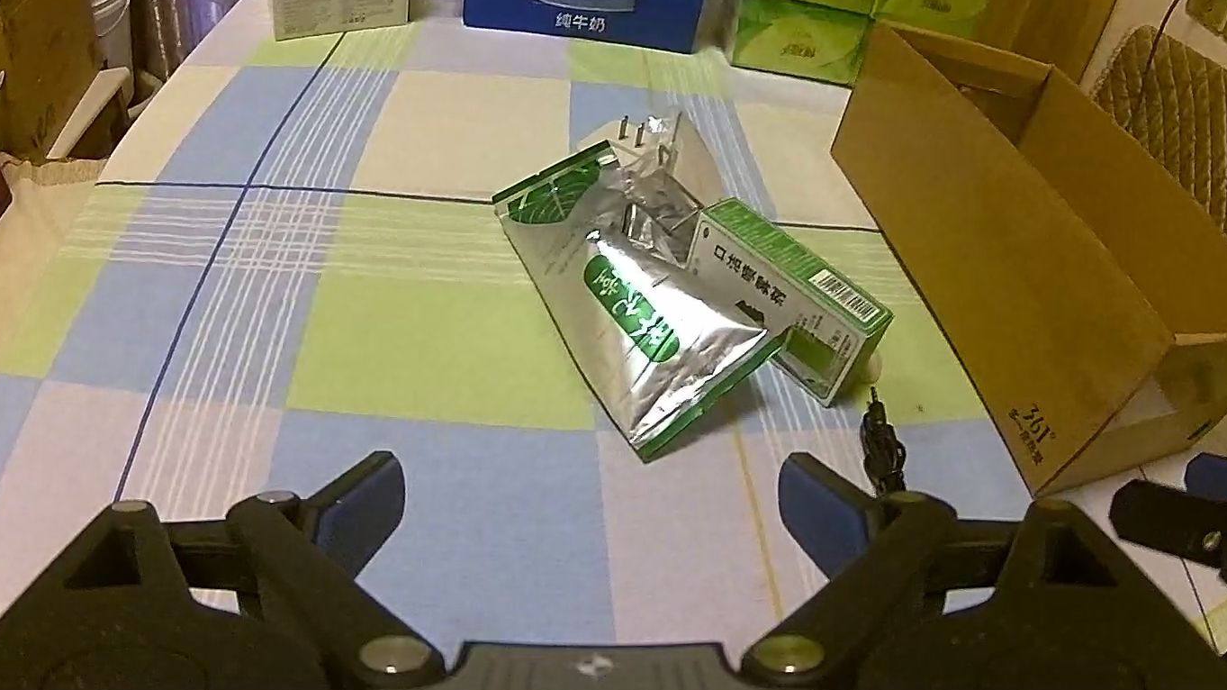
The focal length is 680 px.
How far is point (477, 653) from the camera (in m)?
0.062
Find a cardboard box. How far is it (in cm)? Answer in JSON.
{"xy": [1091, 298], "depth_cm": 28.1}
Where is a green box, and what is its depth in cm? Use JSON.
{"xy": [751, 262], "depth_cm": 34.9}
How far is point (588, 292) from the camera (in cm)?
33.8
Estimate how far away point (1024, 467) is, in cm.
33.0
